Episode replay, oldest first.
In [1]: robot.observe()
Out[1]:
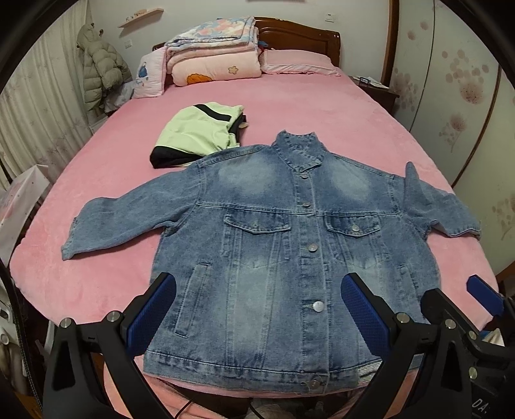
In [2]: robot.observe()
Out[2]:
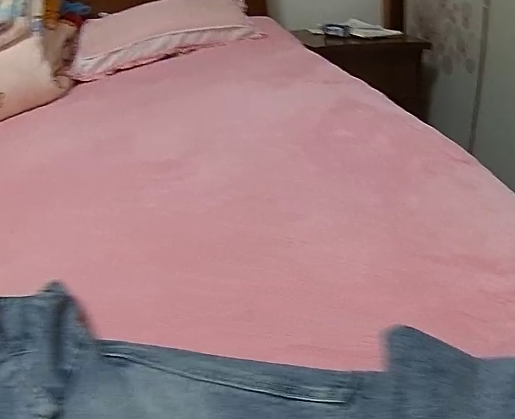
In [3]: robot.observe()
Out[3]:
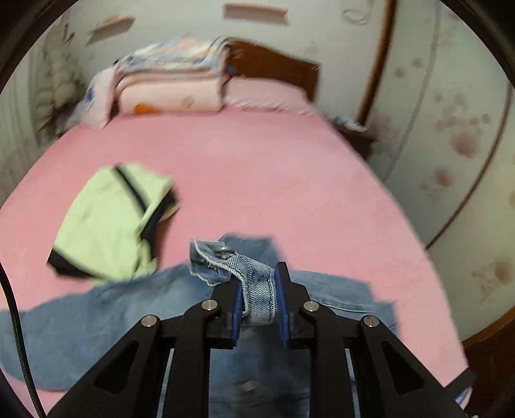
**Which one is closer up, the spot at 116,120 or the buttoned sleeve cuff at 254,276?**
the buttoned sleeve cuff at 254,276

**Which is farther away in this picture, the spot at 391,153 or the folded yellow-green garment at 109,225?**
the spot at 391,153

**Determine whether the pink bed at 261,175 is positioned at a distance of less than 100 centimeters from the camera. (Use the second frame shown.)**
yes

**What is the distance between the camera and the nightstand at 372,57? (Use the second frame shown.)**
about 145.2 centimeters

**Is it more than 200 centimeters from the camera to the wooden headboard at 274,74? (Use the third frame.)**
no

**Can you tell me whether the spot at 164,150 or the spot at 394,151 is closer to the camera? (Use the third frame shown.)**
the spot at 164,150

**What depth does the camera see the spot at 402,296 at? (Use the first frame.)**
about 25.5 centimeters

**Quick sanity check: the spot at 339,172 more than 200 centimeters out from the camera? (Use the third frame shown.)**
no

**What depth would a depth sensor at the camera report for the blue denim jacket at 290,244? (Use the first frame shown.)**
about 34.1 centimeters

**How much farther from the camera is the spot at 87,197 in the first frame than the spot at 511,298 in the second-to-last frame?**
15.8 centimeters

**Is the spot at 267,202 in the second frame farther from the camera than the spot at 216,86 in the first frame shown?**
no

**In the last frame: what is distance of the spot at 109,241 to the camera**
about 32.0 centimeters

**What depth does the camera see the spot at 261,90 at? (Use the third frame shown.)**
about 117.4 centimeters

